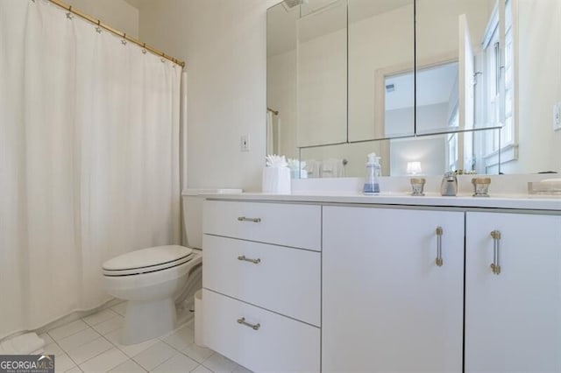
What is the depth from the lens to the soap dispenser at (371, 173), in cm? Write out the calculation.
Edges: (372, 152), (371, 193)
Real span across the view ≈ 19.0 cm
Span in pixels = sqrt((372 - 371)^2 + (193 - 152)^2) = 41 px
Focal length ≈ 240 px
Depth = focal length * real span / span in pixels = 240 * 19.0 / 41 = 111.2 cm
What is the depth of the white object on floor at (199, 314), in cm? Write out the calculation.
Edges: (198, 290), (200, 346)
Real span across the view ≈ 29.5 cm
Span in pixels = sqrt((200 - 198)^2 + (346 - 290)^2) = 56 px
Depth = focal length * real span / span in pixels = 240 * 29.5 / 56 = 126.4 cm
